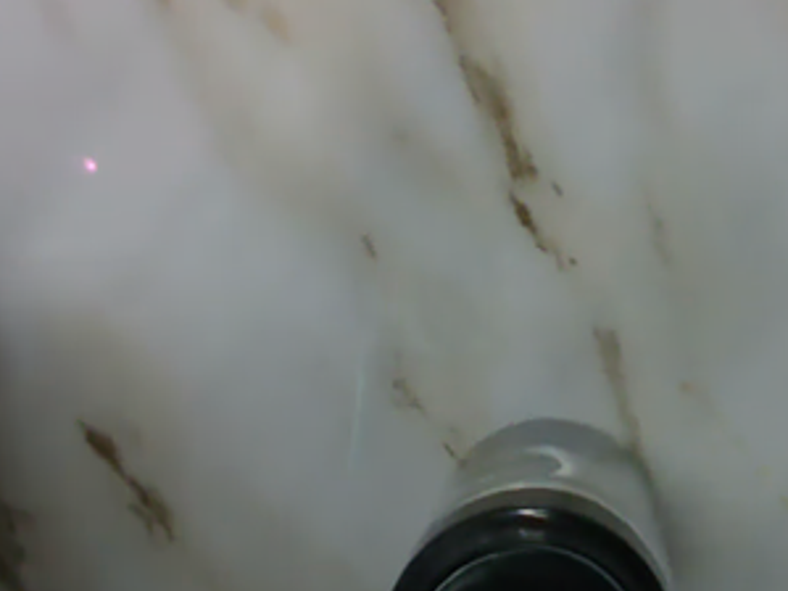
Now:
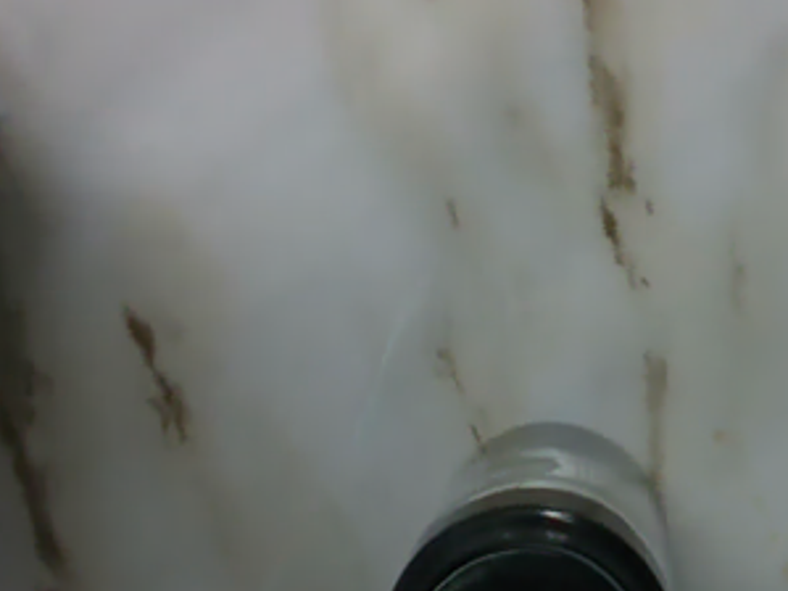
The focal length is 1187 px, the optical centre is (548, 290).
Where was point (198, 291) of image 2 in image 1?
[146, 389]
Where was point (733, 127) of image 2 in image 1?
[615, 87]
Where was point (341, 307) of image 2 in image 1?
[286, 366]
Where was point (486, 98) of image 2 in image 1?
[369, 126]
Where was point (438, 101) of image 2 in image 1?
[324, 141]
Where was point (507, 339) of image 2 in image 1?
[455, 352]
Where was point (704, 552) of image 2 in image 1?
[703, 505]
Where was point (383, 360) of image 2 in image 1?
[341, 405]
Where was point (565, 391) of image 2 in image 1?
[525, 387]
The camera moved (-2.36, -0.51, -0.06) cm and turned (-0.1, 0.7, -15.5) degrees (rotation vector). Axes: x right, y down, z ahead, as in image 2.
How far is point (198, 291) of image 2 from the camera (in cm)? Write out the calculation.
In image 1: (146, 389)
Lens distortion: small
Corrected for the turn = (146, 389) rotated by (0.1, -0.7, 15.5) degrees = (118, 274)
Shift in x = 118 - 198 = -80 px
Pixels from centre = 118 - 548 = -430 px
Depth = (focal length * move right - pixels from centre * move ahead) / shift = (1187 * (-2.36) - (-430) * (-0.06)) / (-80) = (-2801.32 - 25.8) / (-80) = -2827.12 / (-80) = 35.3 cm
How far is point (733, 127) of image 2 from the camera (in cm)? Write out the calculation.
In image 1: (615, 87)
Lens distortion: small
Corrected for the turn = (615, 87) rotated by (0.1, -0.7, 15.5) degrees = (653, 108)
Shift in x = 653 - 733 = -80 px
Pixels from centre = 653 - 548 = 105 px
Depth = (focal length * move right - pixels from centre * move ahead) / shift = (1187 * (-2.36) - 105 * (-0.06)) / (-80) = (-2801.32 - (-6.3)) / (-80) = -2795.02 / (-80) = 34.9 cm
